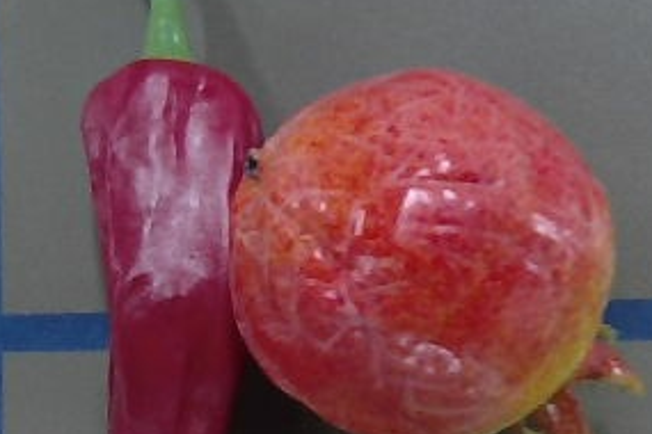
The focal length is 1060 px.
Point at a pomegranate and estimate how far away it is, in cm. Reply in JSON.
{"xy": [424, 227], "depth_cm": 16.7}
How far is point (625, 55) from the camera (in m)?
0.237
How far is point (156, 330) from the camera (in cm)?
21.4
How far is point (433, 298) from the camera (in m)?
0.169
